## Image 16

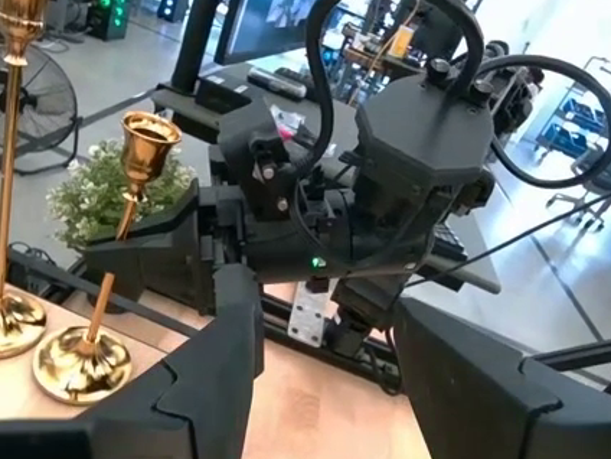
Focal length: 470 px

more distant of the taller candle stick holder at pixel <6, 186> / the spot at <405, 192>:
taller candle stick holder at pixel <6, 186>
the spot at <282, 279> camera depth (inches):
10.9
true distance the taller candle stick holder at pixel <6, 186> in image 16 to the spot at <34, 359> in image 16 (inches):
4.9
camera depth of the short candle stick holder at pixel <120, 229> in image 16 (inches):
11.1
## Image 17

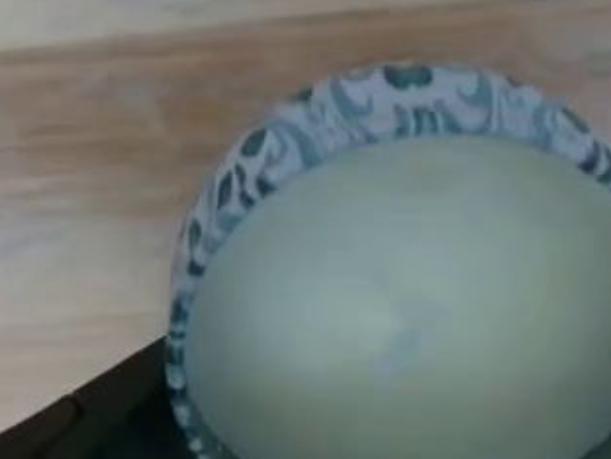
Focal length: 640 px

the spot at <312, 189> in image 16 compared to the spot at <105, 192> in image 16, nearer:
spot at <312, 189> in image 16
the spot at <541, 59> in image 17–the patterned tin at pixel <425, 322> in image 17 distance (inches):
1.7
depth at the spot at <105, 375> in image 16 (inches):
12.8
